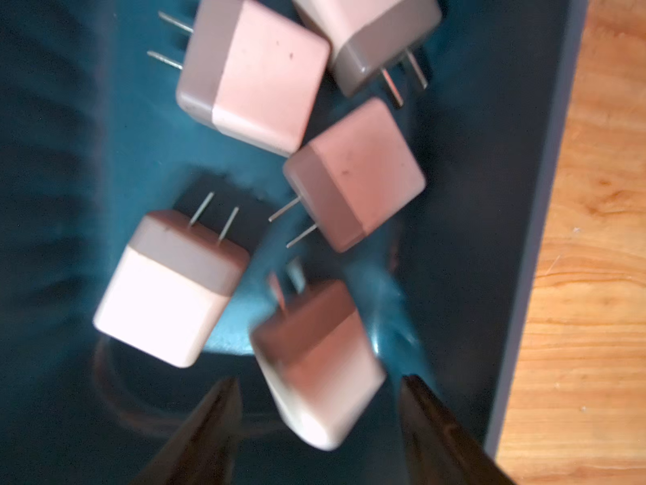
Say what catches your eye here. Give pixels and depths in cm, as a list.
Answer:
- pink plugs [259, 75]: 9.3 cm

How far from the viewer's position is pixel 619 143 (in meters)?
0.154

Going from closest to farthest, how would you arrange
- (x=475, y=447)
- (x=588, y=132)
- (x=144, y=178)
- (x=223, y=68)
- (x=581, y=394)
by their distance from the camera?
(x=475, y=447) < (x=223, y=68) < (x=144, y=178) < (x=588, y=132) < (x=581, y=394)

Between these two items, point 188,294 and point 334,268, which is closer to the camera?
point 188,294

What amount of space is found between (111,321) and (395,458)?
0.418 ft

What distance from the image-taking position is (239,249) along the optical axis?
121 millimetres

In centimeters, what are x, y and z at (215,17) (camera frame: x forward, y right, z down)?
(9.0, -3.6, -7.1)

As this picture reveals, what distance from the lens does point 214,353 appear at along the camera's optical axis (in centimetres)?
13.4

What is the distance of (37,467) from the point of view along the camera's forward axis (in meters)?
0.096

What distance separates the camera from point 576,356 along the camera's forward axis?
172mm

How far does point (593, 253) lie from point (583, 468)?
0.137 meters

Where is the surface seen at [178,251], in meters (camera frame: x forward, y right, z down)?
(0.101, -0.054, 0.003)

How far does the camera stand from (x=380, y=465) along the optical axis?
0.401 ft

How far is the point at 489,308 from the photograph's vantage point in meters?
0.087

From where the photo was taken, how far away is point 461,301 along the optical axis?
9.9 centimetres

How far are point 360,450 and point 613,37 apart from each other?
236mm

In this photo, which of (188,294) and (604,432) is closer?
(188,294)

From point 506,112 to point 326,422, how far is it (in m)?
0.115
